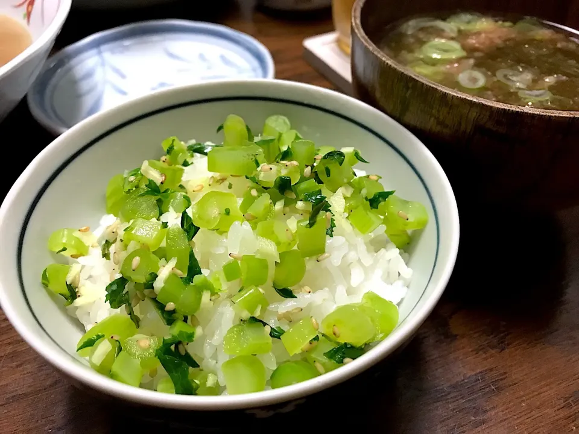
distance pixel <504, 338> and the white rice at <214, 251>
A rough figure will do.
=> Looks like 9 cm.
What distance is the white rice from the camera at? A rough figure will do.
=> Approximately 21 cm.
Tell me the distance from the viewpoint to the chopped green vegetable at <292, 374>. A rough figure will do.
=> It's about 19 cm away.
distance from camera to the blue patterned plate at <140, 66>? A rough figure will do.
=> Approximately 34 cm.
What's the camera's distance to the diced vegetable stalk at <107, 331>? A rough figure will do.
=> Somewhere near 20 cm.
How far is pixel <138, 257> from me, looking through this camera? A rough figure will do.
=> 20 cm.
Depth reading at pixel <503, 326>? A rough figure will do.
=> Close to 23 cm.
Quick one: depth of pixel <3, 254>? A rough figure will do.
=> 20 cm or so.
